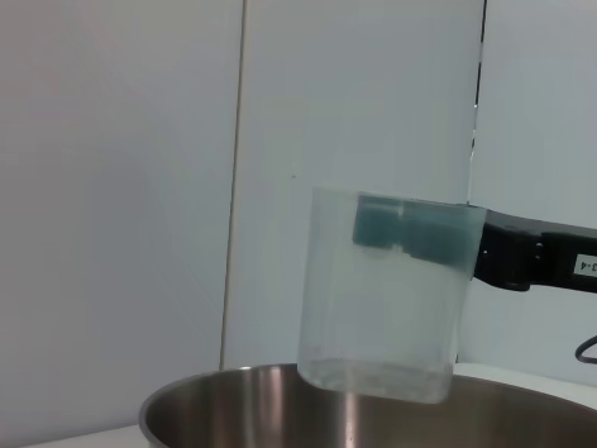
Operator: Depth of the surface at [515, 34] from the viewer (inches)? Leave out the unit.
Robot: 36.3
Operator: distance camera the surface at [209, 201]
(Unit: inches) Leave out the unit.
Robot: 25.3
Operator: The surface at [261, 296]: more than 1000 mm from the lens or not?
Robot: no
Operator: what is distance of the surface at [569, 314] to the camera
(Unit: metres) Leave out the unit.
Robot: 0.860
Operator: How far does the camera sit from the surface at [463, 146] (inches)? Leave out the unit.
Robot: 36.7
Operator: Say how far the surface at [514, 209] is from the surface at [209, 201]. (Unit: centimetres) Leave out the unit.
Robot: 42.4
